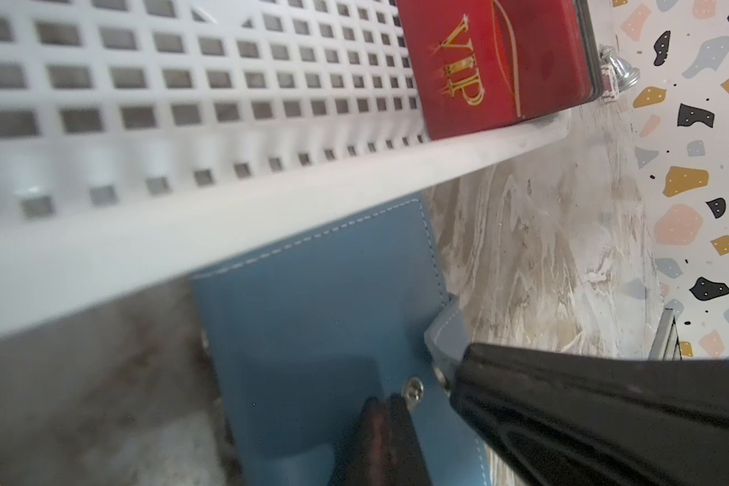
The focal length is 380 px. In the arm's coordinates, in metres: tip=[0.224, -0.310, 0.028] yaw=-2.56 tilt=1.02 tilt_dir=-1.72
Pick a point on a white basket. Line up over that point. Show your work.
White basket: at (89, 137)
Spot straight below the gripper: (333, 410)
Error right in the image ≈ -0.063 m
Error up in the image ≈ 0.057 m
Image right, in the arm's axes = (cos(yaw), sin(yaw)) = (cos(-2.56), sin(-2.56)) = (-0.836, -0.549)
Image up, in the arm's axes = (-sin(yaw), cos(yaw)) = (0.549, -0.836)
Move = error right * image right + error up * image up = -0.063 * (-0.836, -0.549) + 0.057 * (0.549, -0.836) = (0.084, -0.013) m
Target = tip + move = (0.224, -0.310) + (0.084, -0.013) = (0.308, -0.323) m
Length of the move = sqrt(0.084^2 + (-0.013)^2) = 0.085 m
Already lined up (within 0.02 m)? 0.085 >= 0.02, so no
